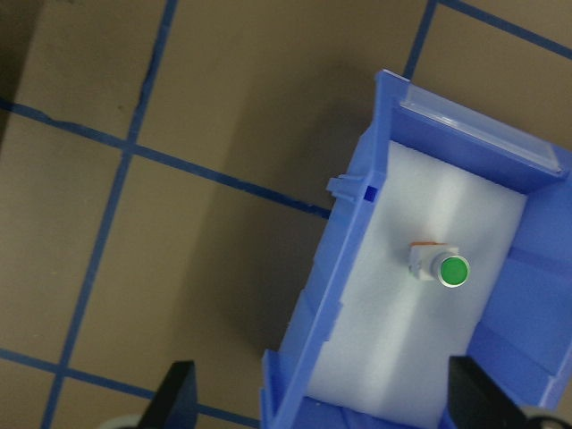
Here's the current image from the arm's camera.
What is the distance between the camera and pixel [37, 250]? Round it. It's roughly 0.40 m from the lens.
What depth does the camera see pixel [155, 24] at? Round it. 0.39 m, roughly.
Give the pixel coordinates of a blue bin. [322, 303]
